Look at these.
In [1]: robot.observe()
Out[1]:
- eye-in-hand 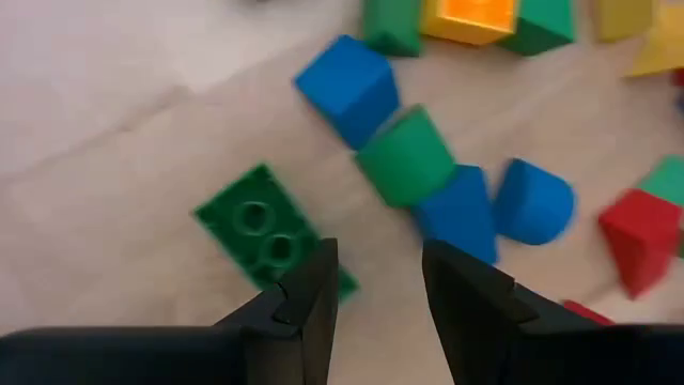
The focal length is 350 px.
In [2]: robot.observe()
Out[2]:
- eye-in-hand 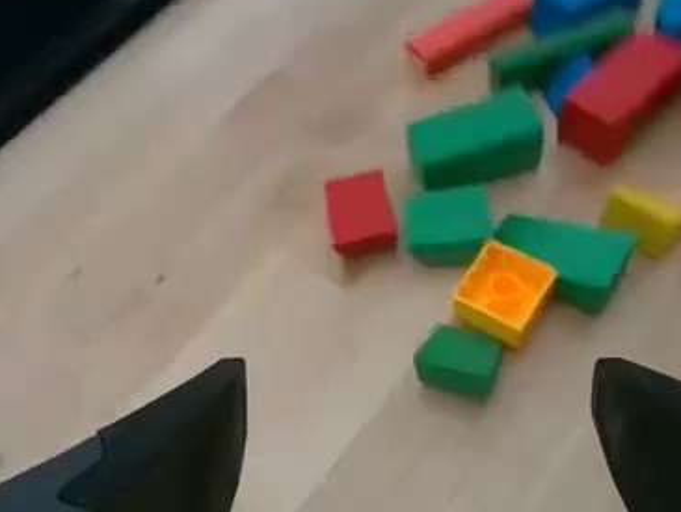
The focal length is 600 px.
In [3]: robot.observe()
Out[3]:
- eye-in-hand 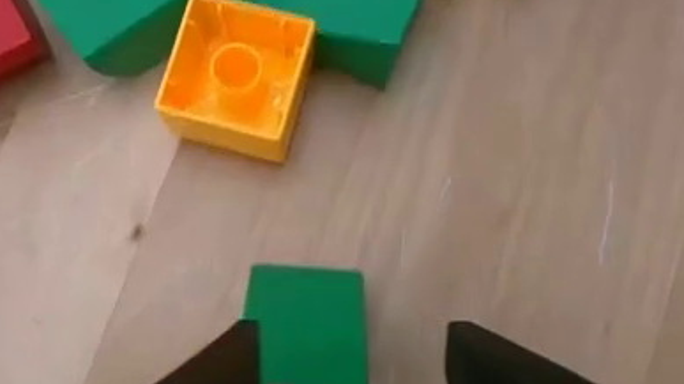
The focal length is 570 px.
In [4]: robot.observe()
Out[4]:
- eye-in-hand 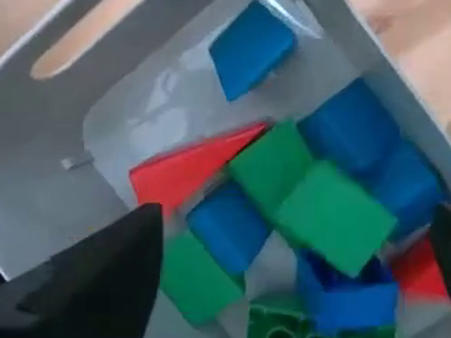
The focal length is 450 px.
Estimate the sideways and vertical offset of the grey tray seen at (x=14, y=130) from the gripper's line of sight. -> Slide 9.9 cm left and 0.5 cm up.
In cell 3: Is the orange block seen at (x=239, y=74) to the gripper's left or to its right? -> Left.
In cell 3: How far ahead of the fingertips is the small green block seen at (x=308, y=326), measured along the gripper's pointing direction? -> Looks like 2.3 cm.
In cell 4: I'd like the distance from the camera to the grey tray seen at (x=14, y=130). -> Close to 16.5 cm.
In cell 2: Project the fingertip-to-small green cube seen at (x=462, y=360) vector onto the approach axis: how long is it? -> Approx. 12.1 cm.
